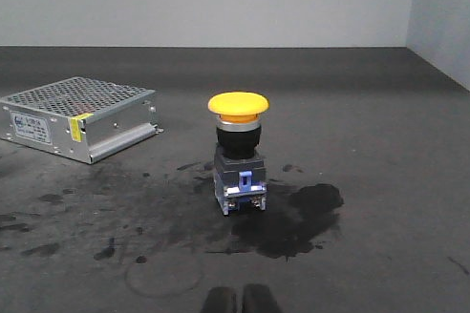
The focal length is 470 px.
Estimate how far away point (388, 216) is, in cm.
32.5
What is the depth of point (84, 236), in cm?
30.6
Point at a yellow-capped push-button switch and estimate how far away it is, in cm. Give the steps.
Pixel: (235, 106)
Edge pixels: (208, 107), (267, 107)
Span in the image = 267 - 208 = 59 px
True span ~ 3.8 cm
Depth = focal length * true span / span in the image = 470 * 3.8 / 59 = 30.3 cm
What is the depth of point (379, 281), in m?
0.261
